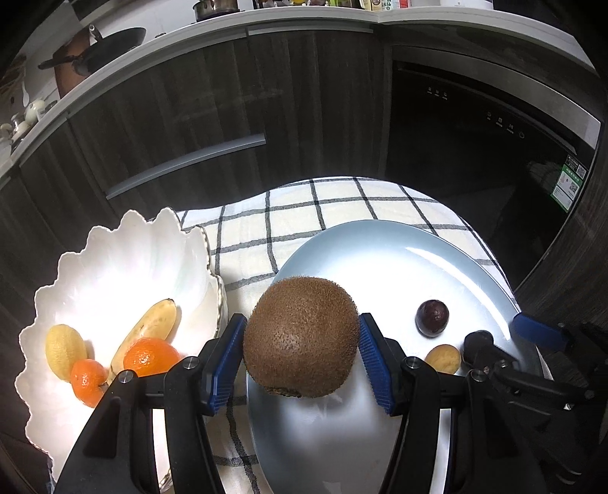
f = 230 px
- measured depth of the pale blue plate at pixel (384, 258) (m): 0.21
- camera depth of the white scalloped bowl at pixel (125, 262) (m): 0.22
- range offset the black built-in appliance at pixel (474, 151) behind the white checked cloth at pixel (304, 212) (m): 0.08
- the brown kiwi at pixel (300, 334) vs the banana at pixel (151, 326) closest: brown kiwi
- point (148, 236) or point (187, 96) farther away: point (187, 96)
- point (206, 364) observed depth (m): 0.07
